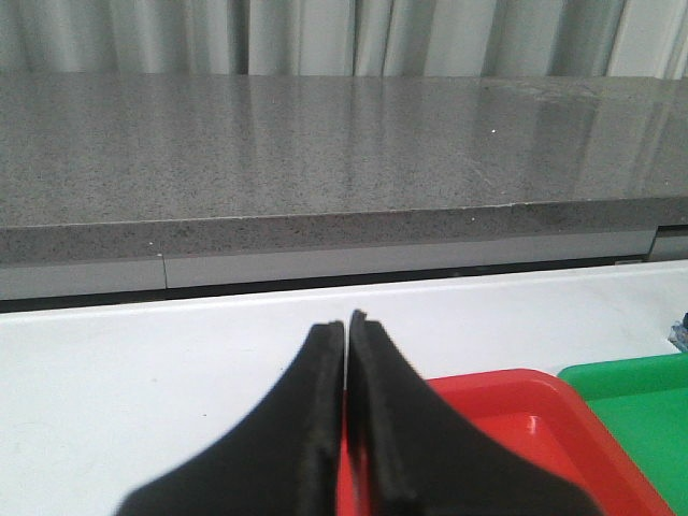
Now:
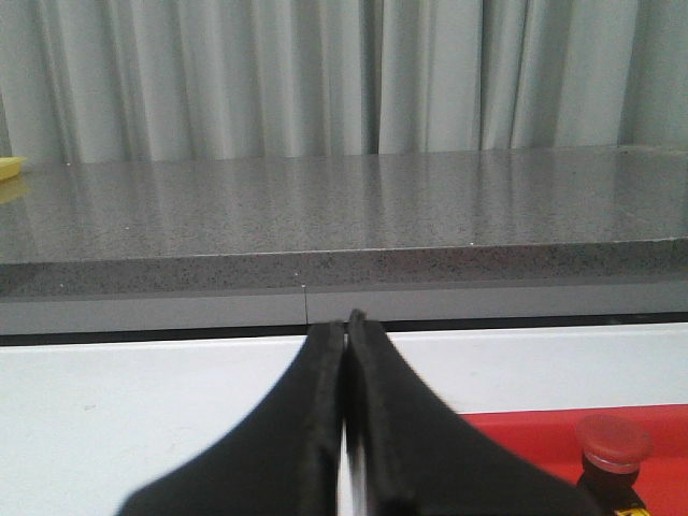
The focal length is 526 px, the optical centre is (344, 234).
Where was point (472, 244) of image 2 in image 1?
[333, 211]
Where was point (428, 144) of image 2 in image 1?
[301, 65]
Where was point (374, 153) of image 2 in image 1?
[243, 73]
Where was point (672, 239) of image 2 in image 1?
[511, 204]
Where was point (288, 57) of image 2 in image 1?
out of view
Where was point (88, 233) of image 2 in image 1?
out of view
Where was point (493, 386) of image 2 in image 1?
hidden
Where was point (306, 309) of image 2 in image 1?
[165, 276]
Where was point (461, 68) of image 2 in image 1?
out of view
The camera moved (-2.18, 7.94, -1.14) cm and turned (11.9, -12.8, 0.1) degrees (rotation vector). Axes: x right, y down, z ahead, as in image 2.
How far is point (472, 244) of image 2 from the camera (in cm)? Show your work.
Same point in image 1: (333, 211)
Lens distortion: small
Corrected for the turn = (333, 211) rotated by (-11.9, 12.8, -0.1) degrees = (453, 322)
Shift in y = 322 - 244 = 78 px
Pixels from centre = 322 - 234 = 88 px
Depth = (focal length × move down - pixels from centre × move ahead) / shift = (526 × 7.94 - 88 × (-1.14)) / 78 = (4176.44 - (-100.32)) / 78 = 4276.76 / 78 = 54.8 cm
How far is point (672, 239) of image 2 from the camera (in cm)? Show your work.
Same point in image 1: (511, 204)
Lens distortion: small
Corrected for the turn = (511, 204) rotated by (-11.9, 12.8, -0.1) degrees = (656, 317)
Shift in y = 317 - 239 = 78 px
Pixels from centre = 317 - 234 = 83 px
Depth = (focal length × move down - pixels from centre × move ahead) / shift = (526 × 7.94 - 83 × (-1.14)) / 78 = (4176.44 - (-94.62)) / 78 = 4271.06 / 78 = 54.8 cm
